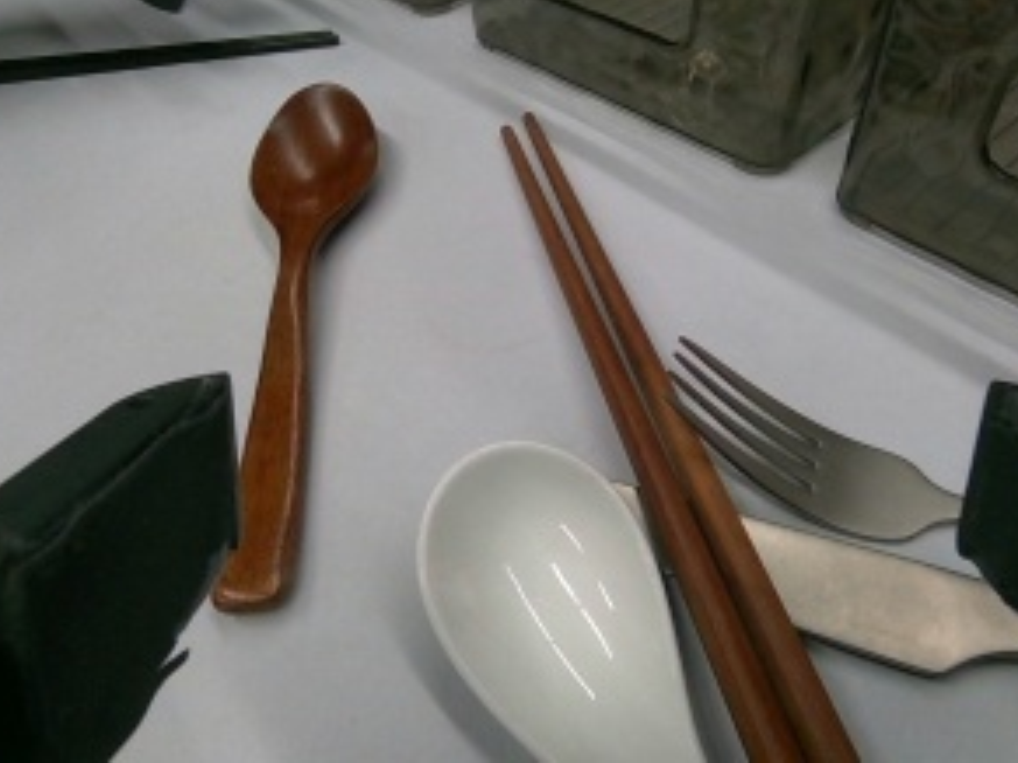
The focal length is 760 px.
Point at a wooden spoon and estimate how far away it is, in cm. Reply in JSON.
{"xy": [316, 145], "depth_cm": 23.9}
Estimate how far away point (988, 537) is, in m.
0.080
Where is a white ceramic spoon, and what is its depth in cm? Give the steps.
Pixel: (540, 575)
Endpoints: (446, 643), (659, 585)
Span in the image = √((659 − 446)² + (643 − 585)²) = 221 px
Physical span ≈ 3.9 cm
Distance from the camera = focal length × physical span / span in the image = 760 × 3.9 / 221 = 13.4 cm
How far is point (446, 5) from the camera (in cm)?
33.8
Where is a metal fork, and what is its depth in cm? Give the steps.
Pixel: (848, 484)
Endpoints: (680, 390), (925, 527)
Span in the image = √((925 − 680)² + (527 − 390)²) = 281 px
Physical span ≈ 5.7 cm
Distance from the camera = focal length × physical span / span in the image = 760 × 5.7 / 281 = 15.4 cm
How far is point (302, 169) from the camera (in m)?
0.234
